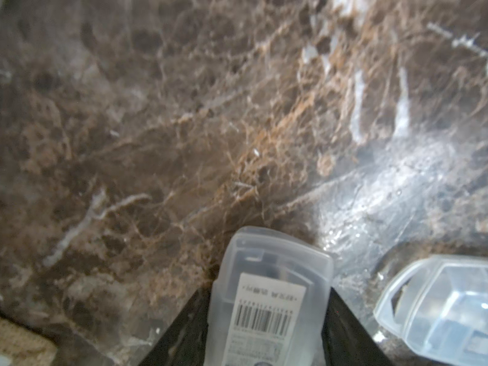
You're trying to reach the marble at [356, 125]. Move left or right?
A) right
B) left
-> A
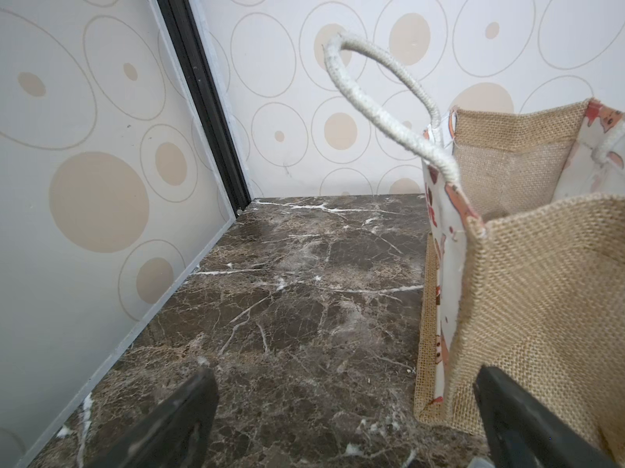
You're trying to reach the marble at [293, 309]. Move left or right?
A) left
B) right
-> A
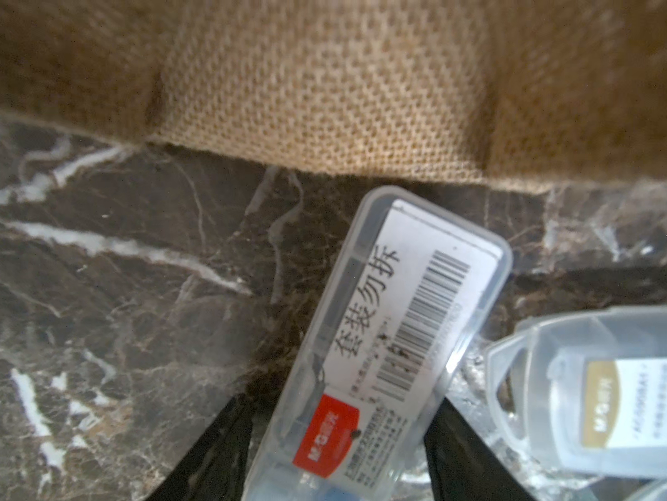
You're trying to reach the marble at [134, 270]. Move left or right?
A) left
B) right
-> A
